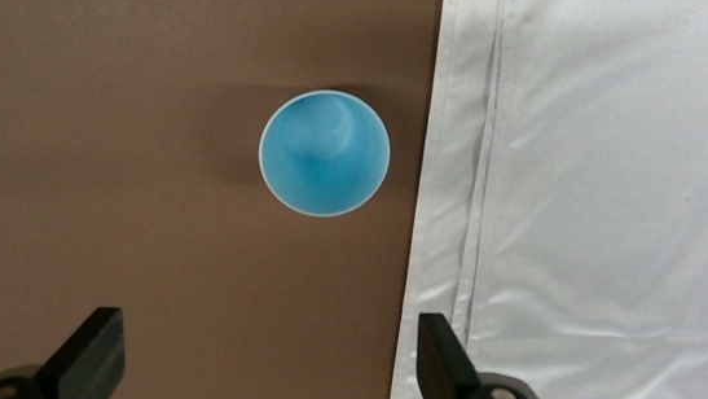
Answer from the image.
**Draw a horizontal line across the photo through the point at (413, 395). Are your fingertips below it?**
No.

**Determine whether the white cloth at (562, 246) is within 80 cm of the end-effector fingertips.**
Yes.

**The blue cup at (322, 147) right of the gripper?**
Yes.

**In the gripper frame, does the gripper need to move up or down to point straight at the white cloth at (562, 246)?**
down

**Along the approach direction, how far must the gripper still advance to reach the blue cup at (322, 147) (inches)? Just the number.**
8.6

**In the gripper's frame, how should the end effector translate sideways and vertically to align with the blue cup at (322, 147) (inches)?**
right 1.0, up 1.7

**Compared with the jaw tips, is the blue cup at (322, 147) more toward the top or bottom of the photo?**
Top.

